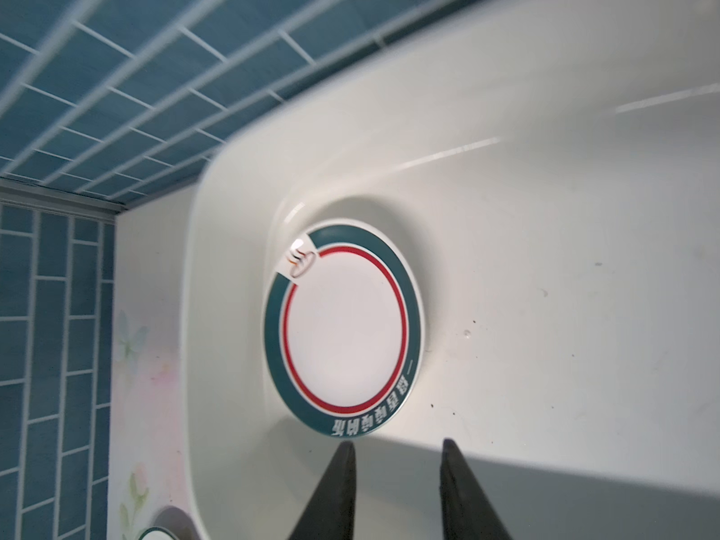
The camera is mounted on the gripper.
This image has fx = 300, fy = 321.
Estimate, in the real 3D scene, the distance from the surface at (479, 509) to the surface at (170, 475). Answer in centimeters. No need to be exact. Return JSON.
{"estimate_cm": 52}
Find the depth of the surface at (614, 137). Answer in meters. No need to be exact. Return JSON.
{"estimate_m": 0.18}
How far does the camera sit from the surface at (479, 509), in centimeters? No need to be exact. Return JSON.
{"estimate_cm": 6}
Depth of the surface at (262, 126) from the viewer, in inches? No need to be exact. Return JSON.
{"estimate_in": 10}
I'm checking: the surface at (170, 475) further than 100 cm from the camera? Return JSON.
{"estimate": false}
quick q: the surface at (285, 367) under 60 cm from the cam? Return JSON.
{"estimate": true}
